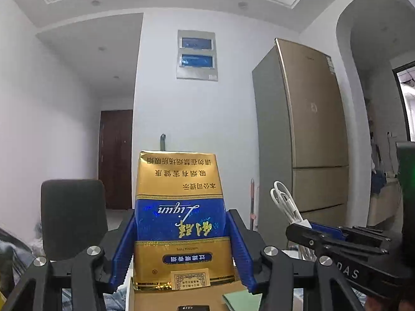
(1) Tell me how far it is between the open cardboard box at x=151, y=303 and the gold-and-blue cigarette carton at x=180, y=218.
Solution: 261 millimeters
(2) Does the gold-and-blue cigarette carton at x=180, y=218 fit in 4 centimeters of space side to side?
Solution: nope
